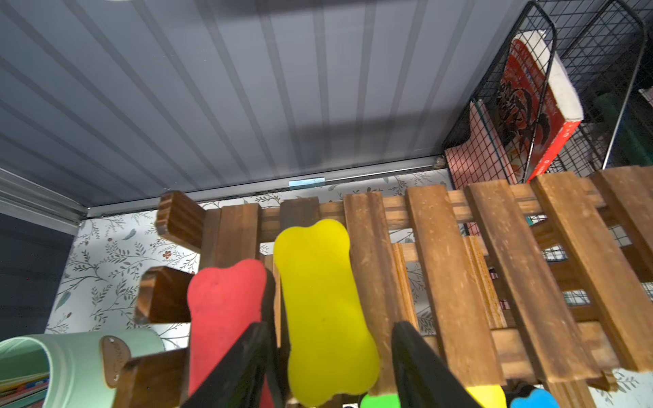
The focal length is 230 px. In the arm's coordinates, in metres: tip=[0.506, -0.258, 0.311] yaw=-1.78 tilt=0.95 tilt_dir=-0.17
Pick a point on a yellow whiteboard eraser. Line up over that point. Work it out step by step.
Yellow whiteboard eraser: at (318, 300)
Going straight down, the gripper lands at: (326, 333)
Offset right in the picture: about -0.004 m
Offset up in the picture: about 0.013 m
Picture right, in the arm's axes = (cos(yaw), sin(yaw)) = (cos(-1.78), sin(-1.78)) = (-0.208, -0.978)
Picture up, in the arm's axes = (-sin(yaw), cos(yaw)) = (0.978, -0.208)
Move = offset right * picture right + offset up * picture up = -0.004 * (-0.208, -0.978) + 0.013 * (0.978, -0.208) = (0.014, 0.001) m
Target = tip + move = (0.506, -0.258) + (0.014, 0.001) = (0.520, -0.257) m
Length of the move = sqrt(0.014^2 + 0.001^2) = 0.014 m
Lined up to begin with (within 0.02 m)? 0.014 < 0.02, so yes
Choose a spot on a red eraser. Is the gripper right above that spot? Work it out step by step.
Red eraser: at (222, 307)
Going straight down, the gripper lands at: (326, 333)
Offset right in the picture: about -0.048 m
Offset up in the picture: about 0.009 m
Picture right, in the arm's axes = (cos(yaw), sin(yaw)) = (cos(-1.78), sin(-1.78)) = (-0.208, -0.978)
Picture up, in the arm's axes = (-sin(yaw), cos(yaw)) = (0.978, -0.208)
Move = offset right * picture right + offset up * picture up = -0.048 * (-0.208, -0.978) + 0.009 * (0.978, -0.208) = (0.019, 0.045) m
Target = tip + move = (0.506, -0.258) + (0.019, 0.045) = (0.525, -0.213) m
Length of the move = sqrt(0.019^2 + 0.045^2) = 0.049 m
Lined up (within 0.02 m)? 0.049 >= 0.02, so no
